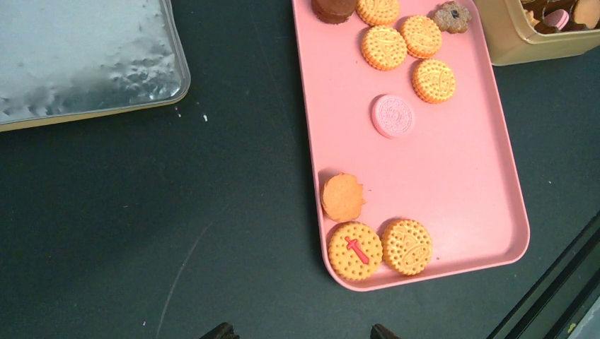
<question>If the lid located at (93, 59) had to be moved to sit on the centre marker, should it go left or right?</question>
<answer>right</answer>
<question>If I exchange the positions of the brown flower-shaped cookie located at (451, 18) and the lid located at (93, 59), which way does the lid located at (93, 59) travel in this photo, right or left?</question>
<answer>right</answer>
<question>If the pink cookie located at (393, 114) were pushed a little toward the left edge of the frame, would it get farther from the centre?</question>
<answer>no</answer>
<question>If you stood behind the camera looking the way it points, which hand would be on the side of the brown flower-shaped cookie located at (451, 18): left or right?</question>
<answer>right</answer>
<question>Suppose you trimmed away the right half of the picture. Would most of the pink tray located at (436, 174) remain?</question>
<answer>no</answer>
